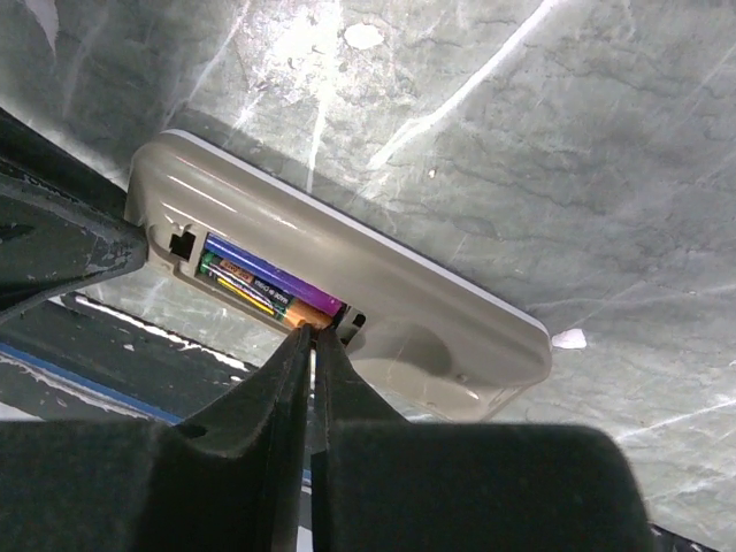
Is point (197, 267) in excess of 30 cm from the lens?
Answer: no
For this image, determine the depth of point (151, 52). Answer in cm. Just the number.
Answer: 12.8
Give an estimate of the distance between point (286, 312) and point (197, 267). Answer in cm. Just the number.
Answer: 3.0
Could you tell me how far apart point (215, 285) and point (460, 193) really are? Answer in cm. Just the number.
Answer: 7.6
